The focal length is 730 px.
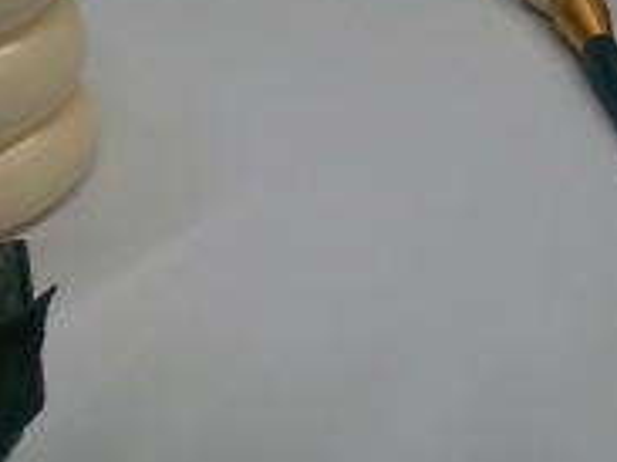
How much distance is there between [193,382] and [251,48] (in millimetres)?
191

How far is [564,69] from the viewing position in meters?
0.35

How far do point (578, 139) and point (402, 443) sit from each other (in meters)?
0.17

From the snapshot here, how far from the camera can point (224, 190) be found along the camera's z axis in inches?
10.28

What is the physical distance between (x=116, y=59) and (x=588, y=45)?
0.723ft

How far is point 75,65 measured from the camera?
0.23 m

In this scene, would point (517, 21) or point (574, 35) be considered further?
point (517, 21)

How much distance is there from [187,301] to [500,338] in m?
0.10

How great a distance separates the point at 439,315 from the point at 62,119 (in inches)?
5.35

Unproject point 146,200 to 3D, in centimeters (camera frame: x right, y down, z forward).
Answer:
(-5.6, -1.1, 25.3)

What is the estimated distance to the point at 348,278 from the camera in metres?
0.23

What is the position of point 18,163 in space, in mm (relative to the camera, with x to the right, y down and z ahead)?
(-89, -21, 226)

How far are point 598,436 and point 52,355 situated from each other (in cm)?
15.0

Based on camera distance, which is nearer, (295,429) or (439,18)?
(295,429)

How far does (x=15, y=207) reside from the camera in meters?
0.23

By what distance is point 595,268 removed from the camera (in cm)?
24.7

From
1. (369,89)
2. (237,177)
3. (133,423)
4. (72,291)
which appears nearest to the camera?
(133,423)

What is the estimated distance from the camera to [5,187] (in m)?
0.23

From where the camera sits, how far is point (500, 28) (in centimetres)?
38.3

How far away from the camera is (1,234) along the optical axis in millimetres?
237

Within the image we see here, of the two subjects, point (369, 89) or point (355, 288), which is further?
point (369, 89)

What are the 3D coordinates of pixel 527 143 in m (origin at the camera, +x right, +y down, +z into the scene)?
(0.091, -0.037, 0.301)

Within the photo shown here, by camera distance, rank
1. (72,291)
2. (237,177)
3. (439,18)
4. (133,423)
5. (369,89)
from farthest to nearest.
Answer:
(439,18) → (369,89) → (237,177) → (72,291) → (133,423)
